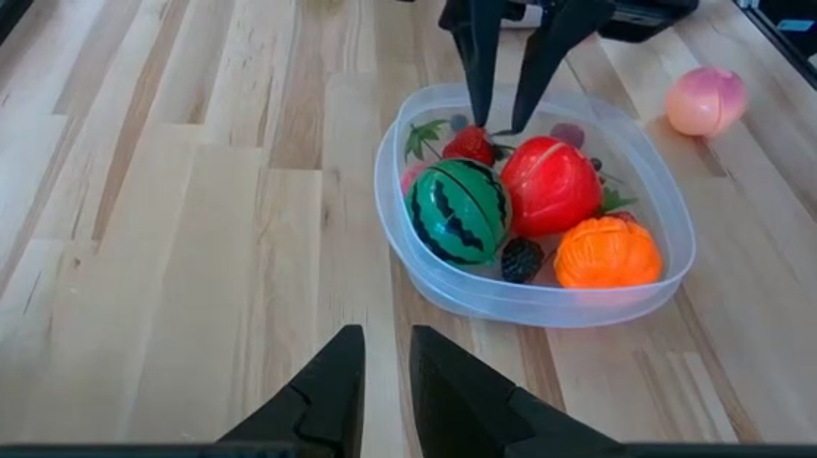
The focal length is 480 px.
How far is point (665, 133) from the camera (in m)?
0.377
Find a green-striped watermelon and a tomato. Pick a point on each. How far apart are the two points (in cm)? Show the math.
Green-striped watermelon: at (457, 199), depth ≈ 24.0 cm
Tomato: at (548, 174), depth ≈ 25.5 cm
Gap in the image plane ≈ 5.5 cm
Depth gap = 25.5 − 24.0 = 1.5 cm
Distance = √(gap in the image plane² + depth gap²) = √(5.5² + 1.5²) = 5.7 cm
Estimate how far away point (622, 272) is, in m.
0.241
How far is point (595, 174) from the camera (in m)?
0.259
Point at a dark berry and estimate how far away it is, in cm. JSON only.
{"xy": [521, 255], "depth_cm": 26.6}
